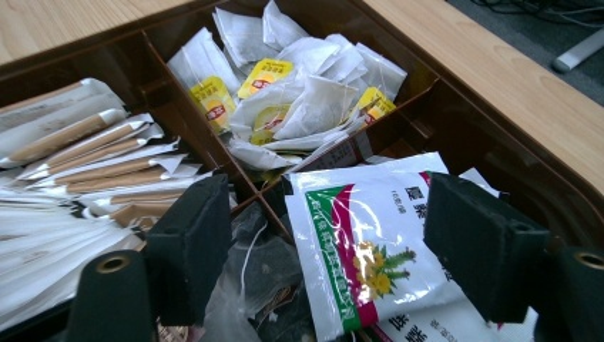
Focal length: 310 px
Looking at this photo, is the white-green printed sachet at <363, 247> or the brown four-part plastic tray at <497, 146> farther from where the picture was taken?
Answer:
The brown four-part plastic tray
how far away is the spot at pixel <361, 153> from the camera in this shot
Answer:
18.8 centimetres
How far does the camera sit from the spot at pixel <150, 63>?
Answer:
19.5 centimetres
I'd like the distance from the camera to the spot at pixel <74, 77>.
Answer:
17.4 centimetres
